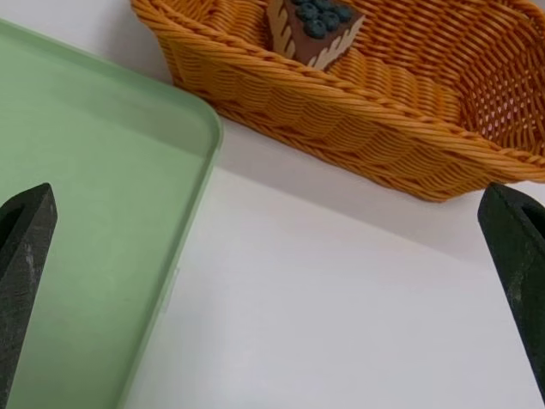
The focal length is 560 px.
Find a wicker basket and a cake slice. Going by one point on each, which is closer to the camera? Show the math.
Wicker basket: at (455, 42), depth ≈ 45.3 cm
Cake slice: at (313, 22), depth ≈ 38.6 cm
Depths: 38.6 < 45.3
Answer: cake slice
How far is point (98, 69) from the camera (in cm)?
39.2
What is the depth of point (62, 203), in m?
0.334
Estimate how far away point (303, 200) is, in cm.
38.2
